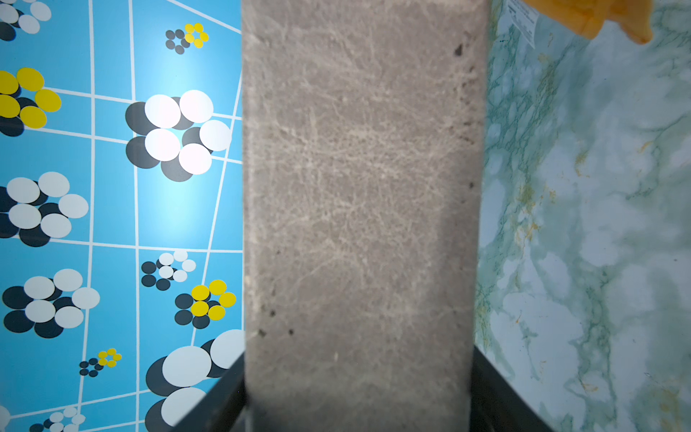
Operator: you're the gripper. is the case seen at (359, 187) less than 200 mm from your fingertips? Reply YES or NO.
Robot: YES
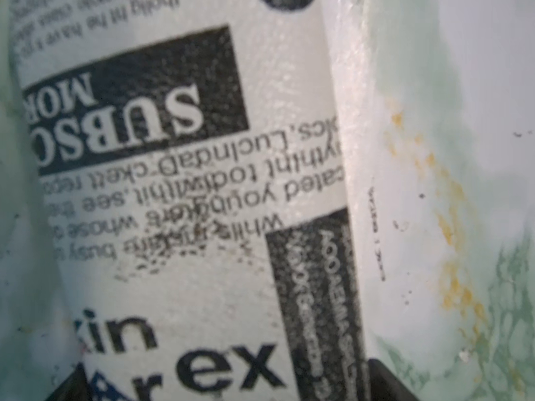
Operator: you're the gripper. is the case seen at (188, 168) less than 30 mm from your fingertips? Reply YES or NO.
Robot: NO
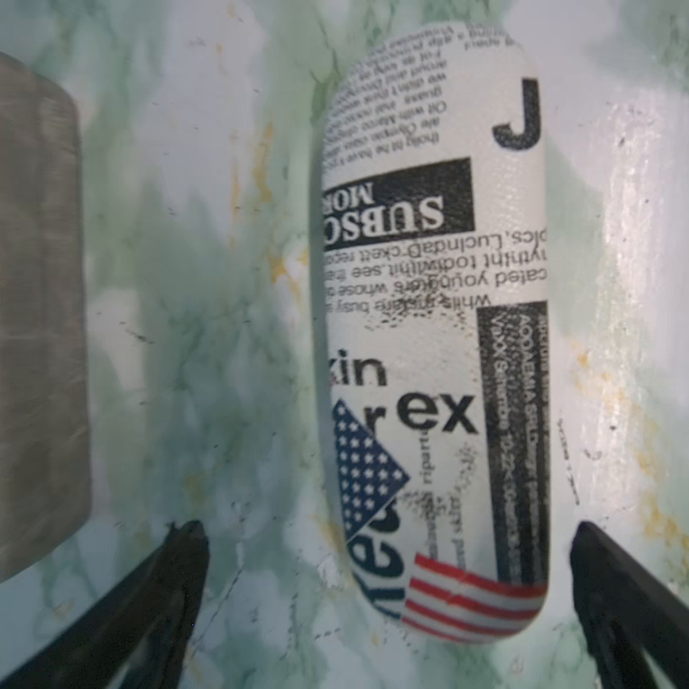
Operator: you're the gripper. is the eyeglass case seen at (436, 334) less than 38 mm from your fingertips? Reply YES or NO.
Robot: NO
